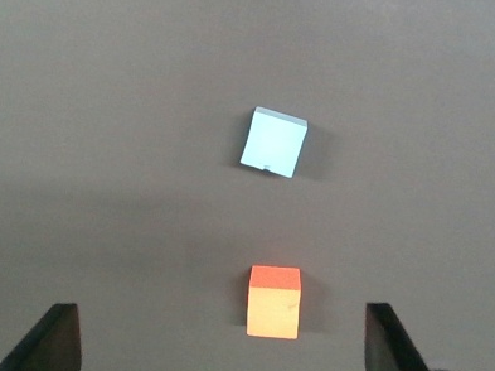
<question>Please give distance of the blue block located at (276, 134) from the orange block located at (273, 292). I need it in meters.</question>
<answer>0.185 meters.</answer>
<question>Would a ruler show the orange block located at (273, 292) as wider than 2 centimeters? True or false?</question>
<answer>True.</answer>
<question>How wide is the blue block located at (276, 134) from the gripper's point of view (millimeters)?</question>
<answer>59 millimeters.</answer>
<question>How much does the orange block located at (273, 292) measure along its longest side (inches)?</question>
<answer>3.3 inches.</answer>
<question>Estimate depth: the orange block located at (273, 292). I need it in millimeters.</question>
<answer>568 millimeters.</answer>
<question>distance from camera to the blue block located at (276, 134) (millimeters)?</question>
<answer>537 millimeters.</answer>
